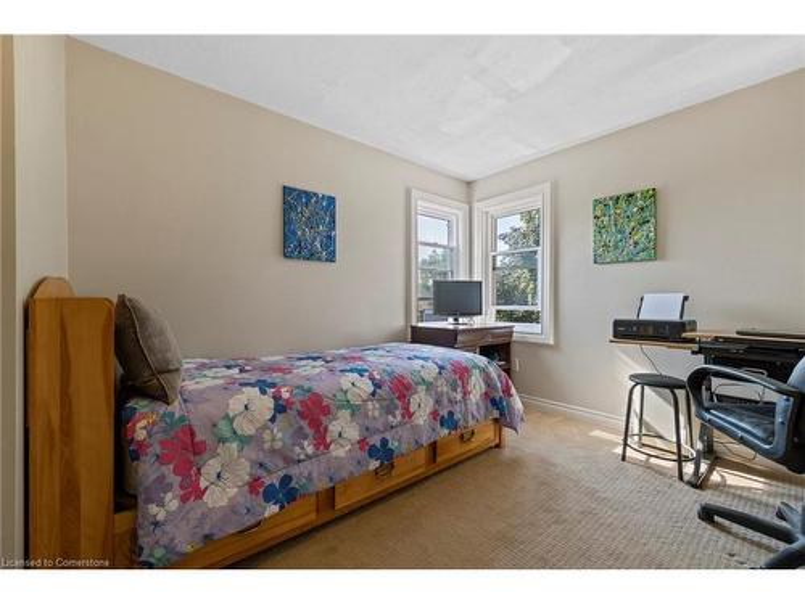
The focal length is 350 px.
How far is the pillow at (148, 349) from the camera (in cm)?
124.5
